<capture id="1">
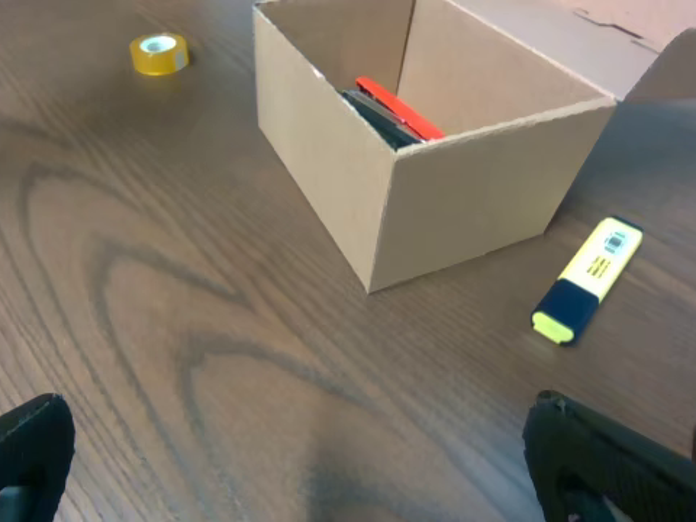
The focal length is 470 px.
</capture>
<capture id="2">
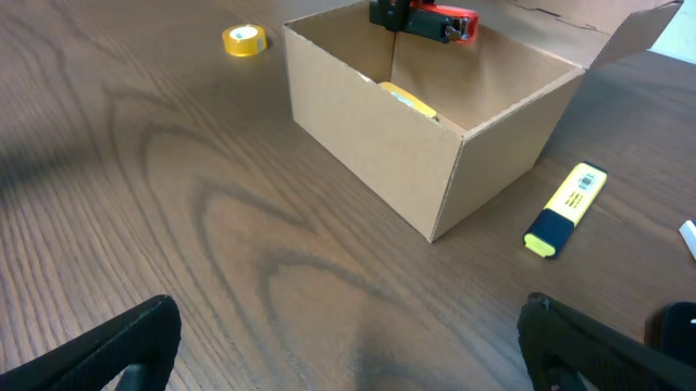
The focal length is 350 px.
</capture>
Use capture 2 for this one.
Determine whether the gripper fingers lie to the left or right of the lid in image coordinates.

left

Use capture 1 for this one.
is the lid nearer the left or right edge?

right

